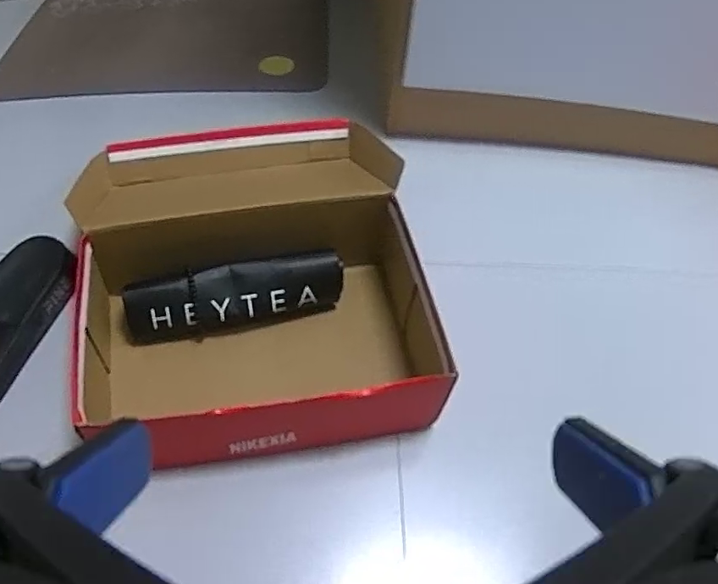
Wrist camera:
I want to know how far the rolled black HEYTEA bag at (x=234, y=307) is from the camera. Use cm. 56.3 centimeters from the camera.
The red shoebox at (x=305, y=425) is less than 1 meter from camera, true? Yes.
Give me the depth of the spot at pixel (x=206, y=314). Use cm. Its depth is about 55.7 centimeters.
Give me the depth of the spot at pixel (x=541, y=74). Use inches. It's about 27.1 inches away.
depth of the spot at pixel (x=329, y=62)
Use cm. Around 87.1 centimeters.
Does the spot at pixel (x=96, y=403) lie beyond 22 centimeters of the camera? Yes.
